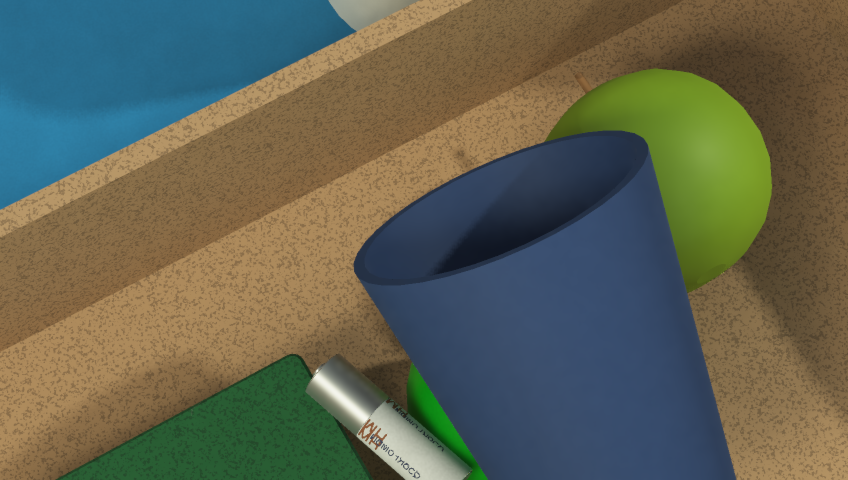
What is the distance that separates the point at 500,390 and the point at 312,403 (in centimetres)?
9.8

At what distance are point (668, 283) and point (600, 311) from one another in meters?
0.025

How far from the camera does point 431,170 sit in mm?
626

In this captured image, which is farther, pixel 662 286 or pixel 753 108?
pixel 753 108

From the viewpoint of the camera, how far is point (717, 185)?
0.553m

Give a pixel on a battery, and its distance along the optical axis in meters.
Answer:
(383, 423), 0.542 meters

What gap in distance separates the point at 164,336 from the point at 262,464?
0.073 metres

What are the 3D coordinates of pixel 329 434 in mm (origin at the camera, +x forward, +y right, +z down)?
(553, -26, 55)

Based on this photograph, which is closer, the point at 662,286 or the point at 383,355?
the point at 662,286

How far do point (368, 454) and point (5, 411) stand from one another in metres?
0.111

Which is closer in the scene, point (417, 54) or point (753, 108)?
point (417, 54)

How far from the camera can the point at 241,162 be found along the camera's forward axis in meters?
0.579

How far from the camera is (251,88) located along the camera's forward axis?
21.91 inches

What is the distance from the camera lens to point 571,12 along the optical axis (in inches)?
24.02

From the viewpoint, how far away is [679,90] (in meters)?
0.563

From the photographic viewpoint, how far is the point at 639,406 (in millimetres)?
477

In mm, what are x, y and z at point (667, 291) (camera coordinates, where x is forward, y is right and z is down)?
(480, 59, 13)

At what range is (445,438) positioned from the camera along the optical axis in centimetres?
54.8
